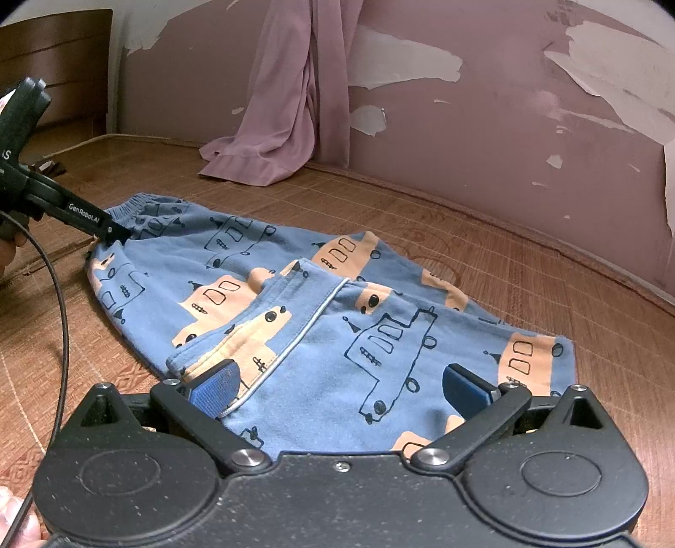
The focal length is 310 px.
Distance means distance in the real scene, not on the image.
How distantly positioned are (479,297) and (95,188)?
2.058 feet

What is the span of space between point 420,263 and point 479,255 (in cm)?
9.3

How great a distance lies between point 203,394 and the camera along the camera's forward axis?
0.09 meters

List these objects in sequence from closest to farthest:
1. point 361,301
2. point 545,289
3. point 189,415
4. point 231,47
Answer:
point 189,415 < point 361,301 < point 545,289 < point 231,47

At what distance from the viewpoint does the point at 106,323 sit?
0.593 feet

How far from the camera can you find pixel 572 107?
1.185ft

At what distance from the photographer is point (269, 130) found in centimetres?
50.6

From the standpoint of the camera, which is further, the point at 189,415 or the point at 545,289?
the point at 545,289

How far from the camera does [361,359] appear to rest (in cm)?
19.7

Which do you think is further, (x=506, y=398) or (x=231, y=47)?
(x=231, y=47)

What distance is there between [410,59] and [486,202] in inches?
11.90

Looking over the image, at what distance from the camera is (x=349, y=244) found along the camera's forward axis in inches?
11.73

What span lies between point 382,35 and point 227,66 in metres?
0.42

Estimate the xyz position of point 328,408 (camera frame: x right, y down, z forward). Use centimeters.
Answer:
(-0.9, 6.4, 16.7)

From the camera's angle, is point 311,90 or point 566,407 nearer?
point 566,407

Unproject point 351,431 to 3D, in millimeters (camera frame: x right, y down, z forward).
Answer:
(3, 74, 158)

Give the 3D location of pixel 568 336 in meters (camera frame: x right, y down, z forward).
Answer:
(0.216, 0.043, 0.251)

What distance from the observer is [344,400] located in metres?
0.17

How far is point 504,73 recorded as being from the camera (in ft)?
1.29

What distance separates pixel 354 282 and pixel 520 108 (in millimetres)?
460

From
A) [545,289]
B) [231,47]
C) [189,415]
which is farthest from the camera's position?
[231,47]

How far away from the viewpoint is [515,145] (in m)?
0.45

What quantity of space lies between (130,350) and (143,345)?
1.5 cm
